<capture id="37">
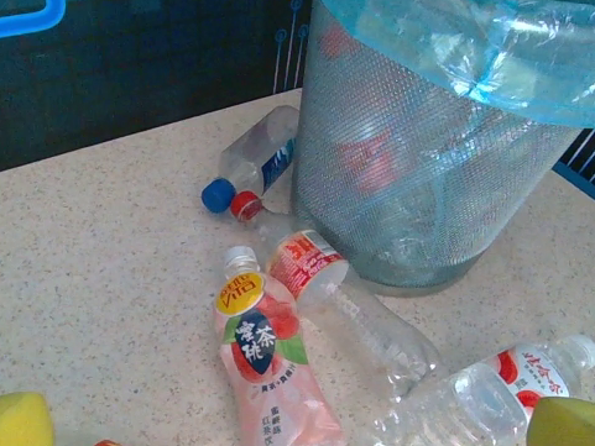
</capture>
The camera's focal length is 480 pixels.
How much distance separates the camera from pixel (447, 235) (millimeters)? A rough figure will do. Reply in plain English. Pixel (447, 235) sits about 410 mm away.
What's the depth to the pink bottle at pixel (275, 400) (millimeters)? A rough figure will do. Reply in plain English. Roughly 324 mm.
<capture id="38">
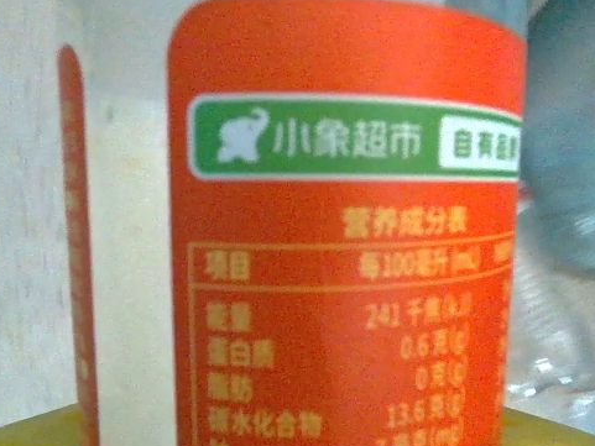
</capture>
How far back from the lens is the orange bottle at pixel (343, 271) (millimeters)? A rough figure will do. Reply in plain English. It's about 41 mm away.
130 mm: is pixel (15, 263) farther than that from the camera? yes
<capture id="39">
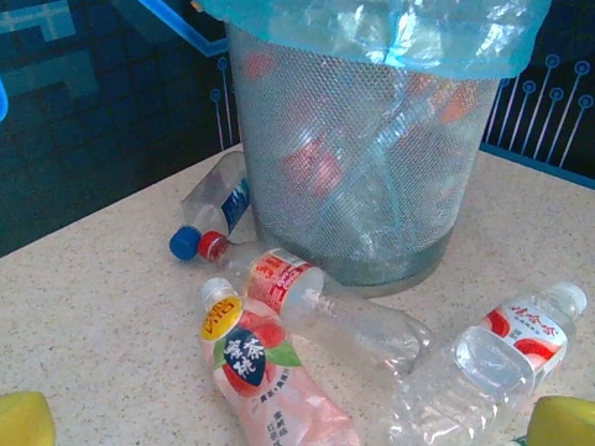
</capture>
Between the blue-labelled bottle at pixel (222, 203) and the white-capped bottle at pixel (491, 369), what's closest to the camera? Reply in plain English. Should be the white-capped bottle.
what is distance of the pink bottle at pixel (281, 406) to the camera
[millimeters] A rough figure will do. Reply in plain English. 313 mm from the camera.
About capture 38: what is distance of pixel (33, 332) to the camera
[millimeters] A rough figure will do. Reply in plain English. 244 mm.
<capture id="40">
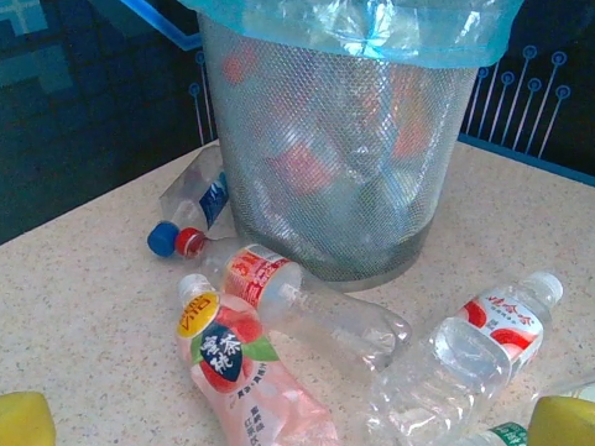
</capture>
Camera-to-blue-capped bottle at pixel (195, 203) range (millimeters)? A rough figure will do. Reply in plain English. The camera is 513 mm from the blue-capped bottle at pixel (195, 203).
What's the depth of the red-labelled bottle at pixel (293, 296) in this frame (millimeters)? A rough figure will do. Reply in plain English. It's about 410 mm away.
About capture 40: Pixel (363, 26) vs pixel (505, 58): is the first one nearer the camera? yes
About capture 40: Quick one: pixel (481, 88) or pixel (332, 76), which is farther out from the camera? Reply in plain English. It's pixel (481, 88).
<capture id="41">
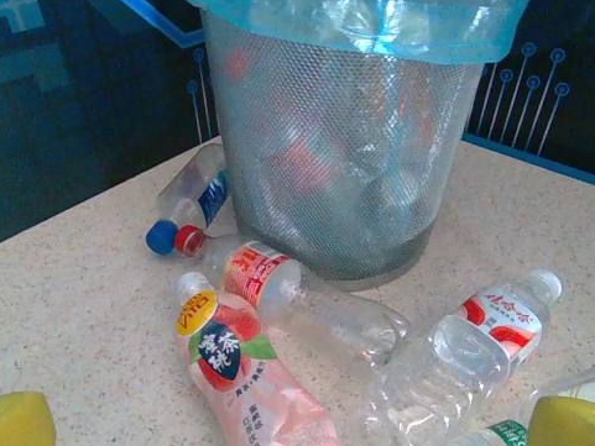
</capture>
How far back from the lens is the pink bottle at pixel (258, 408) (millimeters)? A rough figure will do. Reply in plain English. 305 mm from the camera.
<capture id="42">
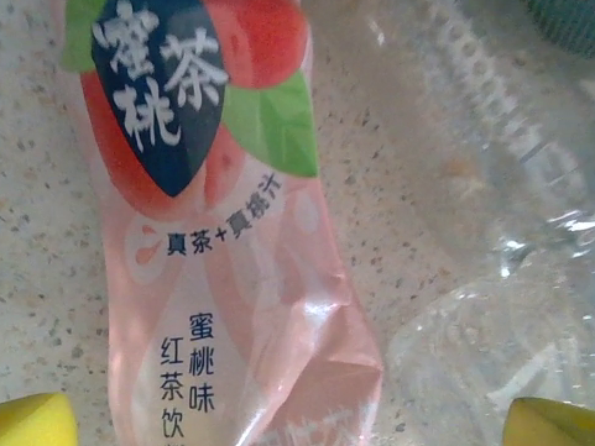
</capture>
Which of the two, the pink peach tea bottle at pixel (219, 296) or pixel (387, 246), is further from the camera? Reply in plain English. Pixel (387, 246) sits farther back.
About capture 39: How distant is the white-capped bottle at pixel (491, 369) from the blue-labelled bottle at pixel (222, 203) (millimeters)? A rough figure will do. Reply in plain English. Just about 312 mm.
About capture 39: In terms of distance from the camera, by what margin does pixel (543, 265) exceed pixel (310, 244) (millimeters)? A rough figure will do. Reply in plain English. It's 70 mm farther away.
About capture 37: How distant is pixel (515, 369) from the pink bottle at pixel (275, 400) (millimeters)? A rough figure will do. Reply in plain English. About 188 mm apart.
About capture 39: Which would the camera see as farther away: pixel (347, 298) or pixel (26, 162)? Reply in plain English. Pixel (26, 162) lies farther out.
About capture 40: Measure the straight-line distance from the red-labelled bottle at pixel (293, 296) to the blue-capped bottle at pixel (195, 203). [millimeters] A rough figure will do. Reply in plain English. Around 169 mm.
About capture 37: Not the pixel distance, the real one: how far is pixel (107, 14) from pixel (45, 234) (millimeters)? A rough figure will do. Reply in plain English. Somewhere around 227 mm.
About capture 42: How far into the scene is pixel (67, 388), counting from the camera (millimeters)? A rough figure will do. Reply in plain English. Somewhere near 147 mm.
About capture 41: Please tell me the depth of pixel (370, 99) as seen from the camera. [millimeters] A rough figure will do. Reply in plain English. I'd say 332 mm.
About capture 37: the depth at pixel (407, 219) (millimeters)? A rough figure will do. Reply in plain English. The camera is 398 mm from pixel (407, 219).
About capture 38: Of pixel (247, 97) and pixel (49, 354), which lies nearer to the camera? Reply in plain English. pixel (247, 97)
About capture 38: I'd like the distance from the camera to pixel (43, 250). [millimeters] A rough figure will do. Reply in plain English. 261 mm or so.
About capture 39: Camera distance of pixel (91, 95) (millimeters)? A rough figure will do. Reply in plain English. The depth is 540 mm.
